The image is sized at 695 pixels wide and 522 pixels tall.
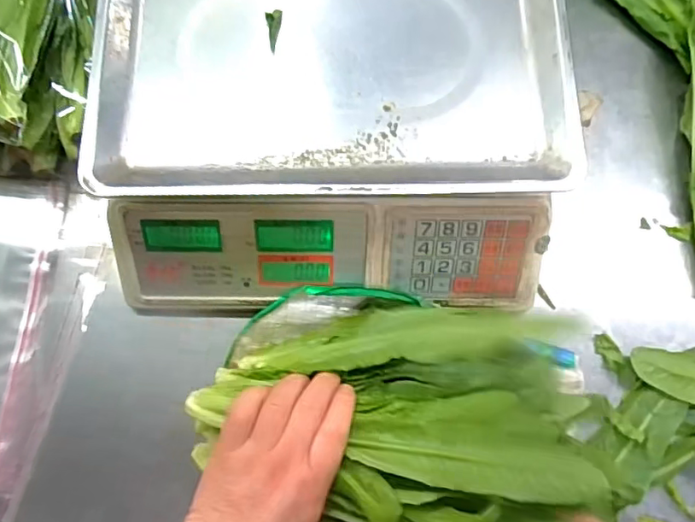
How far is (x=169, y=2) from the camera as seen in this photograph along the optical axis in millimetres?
402

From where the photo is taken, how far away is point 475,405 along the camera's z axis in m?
0.347

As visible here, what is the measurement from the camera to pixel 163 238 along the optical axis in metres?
0.408

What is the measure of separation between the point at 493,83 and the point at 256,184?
0.188m

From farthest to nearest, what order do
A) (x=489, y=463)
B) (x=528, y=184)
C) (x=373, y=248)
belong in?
(x=373, y=248) → (x=528, y=184) → (x=489, y=463)

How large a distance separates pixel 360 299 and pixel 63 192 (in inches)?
10.99

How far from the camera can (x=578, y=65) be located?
519mm

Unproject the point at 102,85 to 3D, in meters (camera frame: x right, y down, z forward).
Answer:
(-0.176, -0.126, 0.379)

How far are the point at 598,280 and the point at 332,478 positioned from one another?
0.934 feet

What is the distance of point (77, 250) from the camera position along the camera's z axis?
0.468m

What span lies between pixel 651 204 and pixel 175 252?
41.2 cm

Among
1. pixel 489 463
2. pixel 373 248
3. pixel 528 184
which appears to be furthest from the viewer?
pixel 373 248

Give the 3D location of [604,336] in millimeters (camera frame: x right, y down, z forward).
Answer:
(210, 61, 459)

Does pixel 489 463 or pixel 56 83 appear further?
pixel 56 83

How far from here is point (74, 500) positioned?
16.51 inches

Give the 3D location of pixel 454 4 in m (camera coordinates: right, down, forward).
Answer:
(0.081, -0.196, 0.413)

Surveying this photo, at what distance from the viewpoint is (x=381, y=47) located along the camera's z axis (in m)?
0.405

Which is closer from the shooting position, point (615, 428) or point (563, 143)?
point (563, 143)

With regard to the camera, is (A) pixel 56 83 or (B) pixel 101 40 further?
(A) pixel 56 83

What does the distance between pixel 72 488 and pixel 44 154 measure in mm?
274

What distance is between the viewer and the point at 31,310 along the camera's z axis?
0.449 metres

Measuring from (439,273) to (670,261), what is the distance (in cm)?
22.3

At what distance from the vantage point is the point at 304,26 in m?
0.408
